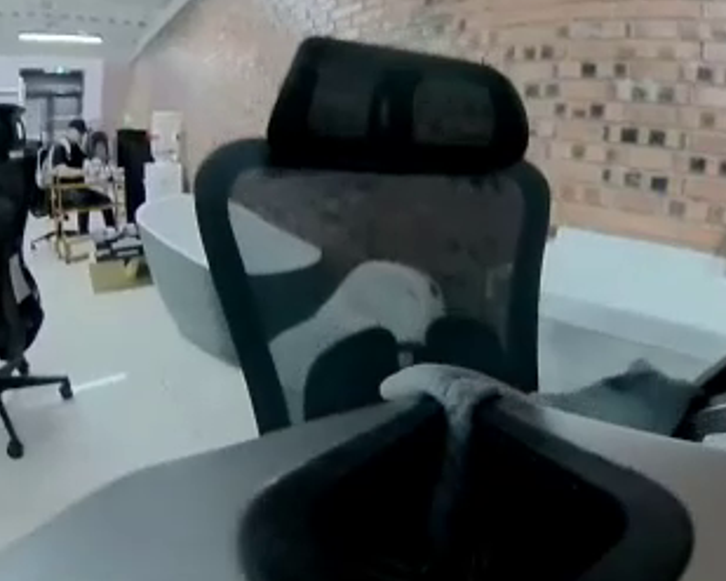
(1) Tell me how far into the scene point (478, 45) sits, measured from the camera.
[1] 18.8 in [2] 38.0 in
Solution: 2
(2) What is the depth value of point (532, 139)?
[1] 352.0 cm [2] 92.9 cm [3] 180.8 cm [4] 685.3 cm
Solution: 2
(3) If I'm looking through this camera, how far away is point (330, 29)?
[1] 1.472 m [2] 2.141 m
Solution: 1
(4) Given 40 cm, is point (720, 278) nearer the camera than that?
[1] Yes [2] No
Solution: 2
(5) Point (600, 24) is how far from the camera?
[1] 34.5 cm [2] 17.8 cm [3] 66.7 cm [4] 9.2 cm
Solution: 3
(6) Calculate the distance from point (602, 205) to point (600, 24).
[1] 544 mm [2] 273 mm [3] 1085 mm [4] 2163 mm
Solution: 1
